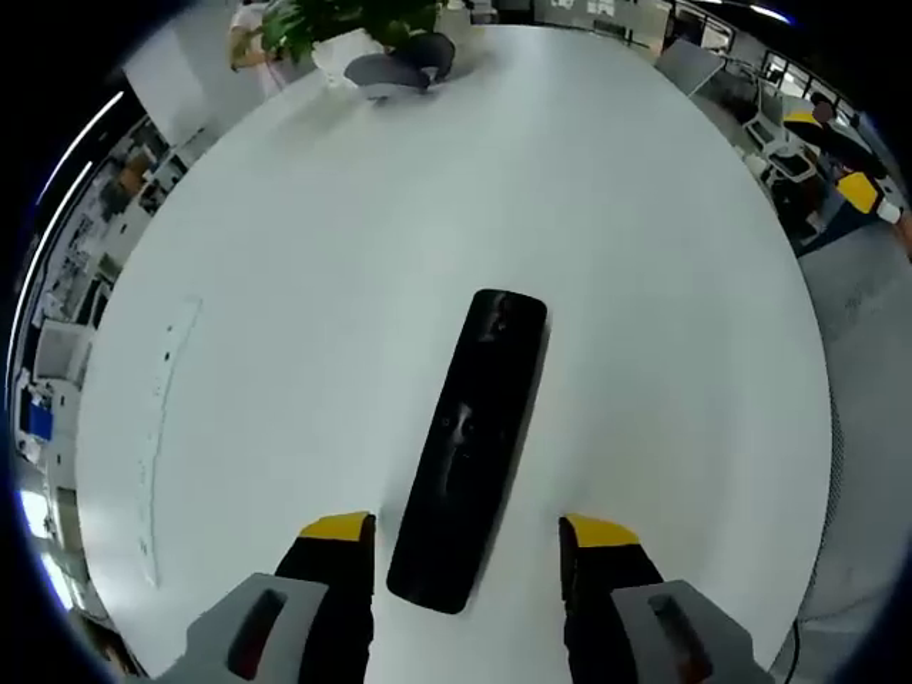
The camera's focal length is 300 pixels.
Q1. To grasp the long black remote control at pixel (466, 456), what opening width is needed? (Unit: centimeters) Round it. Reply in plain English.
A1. I'd say 4 centimeters.

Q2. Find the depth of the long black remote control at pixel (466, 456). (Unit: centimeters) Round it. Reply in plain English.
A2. It's 12 centimeters away.

